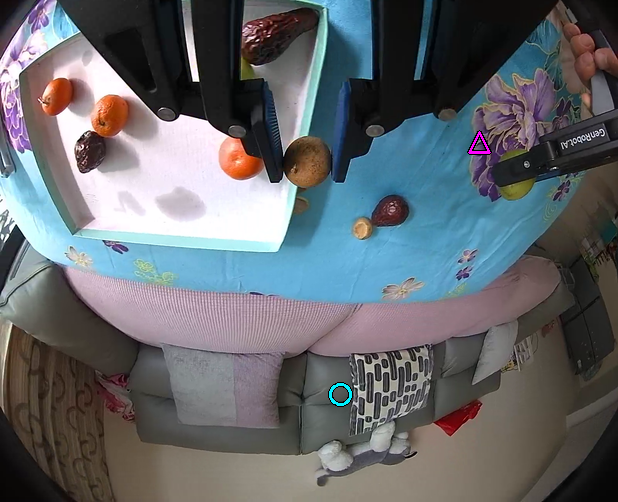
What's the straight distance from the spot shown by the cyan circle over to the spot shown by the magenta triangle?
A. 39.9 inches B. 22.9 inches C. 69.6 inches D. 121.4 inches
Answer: A
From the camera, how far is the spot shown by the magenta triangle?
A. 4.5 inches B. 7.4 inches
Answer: B
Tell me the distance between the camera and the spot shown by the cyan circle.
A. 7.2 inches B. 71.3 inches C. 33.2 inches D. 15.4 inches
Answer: C
